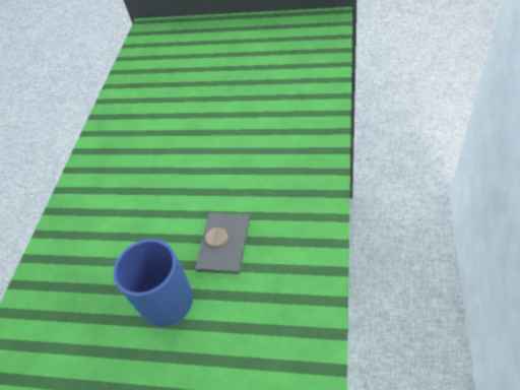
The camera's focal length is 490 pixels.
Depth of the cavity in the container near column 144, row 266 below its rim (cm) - 9.9 cm
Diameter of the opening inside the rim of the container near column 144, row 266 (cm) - 7.4 cm
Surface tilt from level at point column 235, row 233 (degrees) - 0°
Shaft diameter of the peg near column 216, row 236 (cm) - 3.3 cm
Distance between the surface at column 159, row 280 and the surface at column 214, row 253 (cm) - 9.0 cm
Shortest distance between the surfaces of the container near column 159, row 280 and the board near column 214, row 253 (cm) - 2.1 cm
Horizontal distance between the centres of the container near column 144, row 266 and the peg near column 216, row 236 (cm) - 11.8 cm
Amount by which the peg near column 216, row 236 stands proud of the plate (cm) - 0.6 cm
